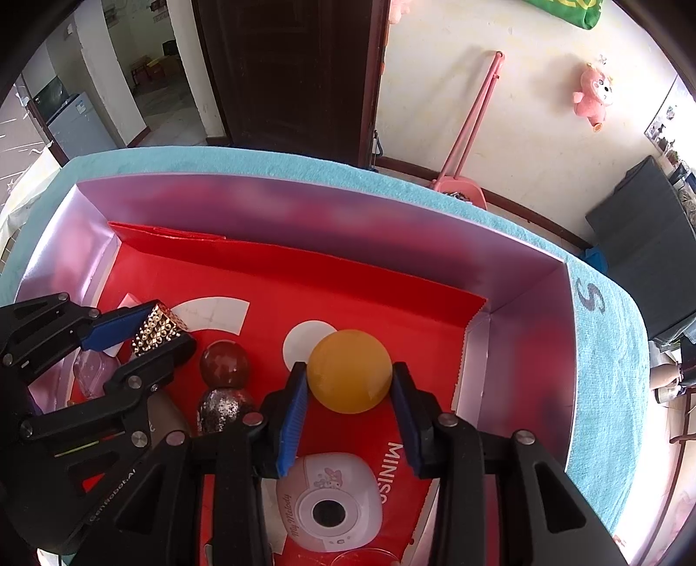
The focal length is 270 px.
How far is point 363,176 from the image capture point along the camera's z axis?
0.182 meters

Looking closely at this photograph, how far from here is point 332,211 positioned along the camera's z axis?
0.099 m

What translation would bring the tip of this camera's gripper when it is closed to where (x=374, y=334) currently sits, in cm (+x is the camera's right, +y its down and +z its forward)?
(1.1, -2.0, 0.4)

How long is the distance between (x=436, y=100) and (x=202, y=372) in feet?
3.526

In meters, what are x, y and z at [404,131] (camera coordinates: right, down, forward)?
(0.232, -0.710, 0.933)

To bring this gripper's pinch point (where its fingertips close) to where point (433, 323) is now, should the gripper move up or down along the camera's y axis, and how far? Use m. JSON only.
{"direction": "up", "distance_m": 0.025}

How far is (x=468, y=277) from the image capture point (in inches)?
4.36

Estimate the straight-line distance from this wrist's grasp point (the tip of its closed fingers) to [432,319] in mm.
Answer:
50

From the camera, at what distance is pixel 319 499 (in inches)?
3.39

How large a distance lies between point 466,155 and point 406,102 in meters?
0.324

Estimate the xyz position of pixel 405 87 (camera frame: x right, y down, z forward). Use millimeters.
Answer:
(206, -791, 733)

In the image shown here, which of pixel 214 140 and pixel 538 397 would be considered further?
pixel 214 140

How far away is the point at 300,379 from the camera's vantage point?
0.342 feet

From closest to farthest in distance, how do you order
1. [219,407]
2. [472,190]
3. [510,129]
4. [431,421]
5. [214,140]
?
[431,421], [219,407], [510,129], [472,190], [214,140]

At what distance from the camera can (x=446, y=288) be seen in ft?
0.372

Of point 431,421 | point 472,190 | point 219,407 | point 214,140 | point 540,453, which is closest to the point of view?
point 540,453

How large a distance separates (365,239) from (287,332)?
0.206 feet

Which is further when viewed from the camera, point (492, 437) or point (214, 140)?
point (214, 140)

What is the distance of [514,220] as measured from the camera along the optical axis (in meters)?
1.073

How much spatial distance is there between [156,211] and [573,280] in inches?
11.78

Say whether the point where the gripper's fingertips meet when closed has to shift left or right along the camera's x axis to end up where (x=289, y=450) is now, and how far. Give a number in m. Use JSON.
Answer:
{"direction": "left", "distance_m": 0.020}

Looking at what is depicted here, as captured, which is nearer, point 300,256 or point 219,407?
point 219,407

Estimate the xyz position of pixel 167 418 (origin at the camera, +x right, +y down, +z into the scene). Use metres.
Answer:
(-0.091, 0.058, 0.102)

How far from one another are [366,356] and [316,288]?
47 millimetres

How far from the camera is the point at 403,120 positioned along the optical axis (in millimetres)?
881

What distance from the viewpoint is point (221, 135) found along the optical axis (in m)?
1.144
